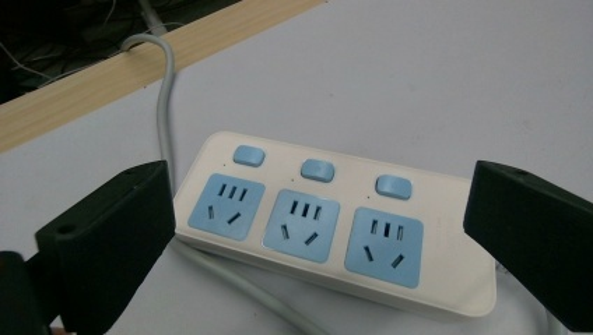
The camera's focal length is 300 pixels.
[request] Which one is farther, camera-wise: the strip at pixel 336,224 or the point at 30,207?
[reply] the point at 30,207
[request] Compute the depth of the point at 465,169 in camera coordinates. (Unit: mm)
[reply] 199 millimeters, roughly.
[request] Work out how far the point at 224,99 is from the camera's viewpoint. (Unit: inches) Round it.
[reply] It's 10 inches away.
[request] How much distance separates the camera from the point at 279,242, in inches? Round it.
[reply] Estimated at 6 inches.
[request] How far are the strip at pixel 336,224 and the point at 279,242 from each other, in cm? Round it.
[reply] The distance is about 3 centimeters.
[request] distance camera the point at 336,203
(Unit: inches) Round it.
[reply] Maybe 6 inches.
